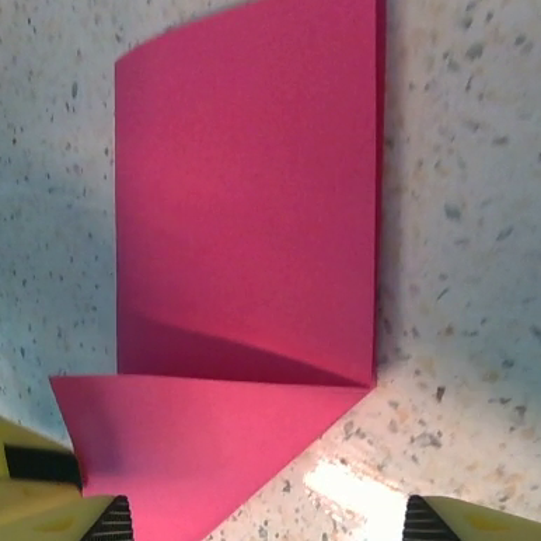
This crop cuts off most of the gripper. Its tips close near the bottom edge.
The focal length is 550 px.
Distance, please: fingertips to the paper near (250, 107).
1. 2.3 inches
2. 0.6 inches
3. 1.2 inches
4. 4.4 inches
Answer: 4. 4.4 inches
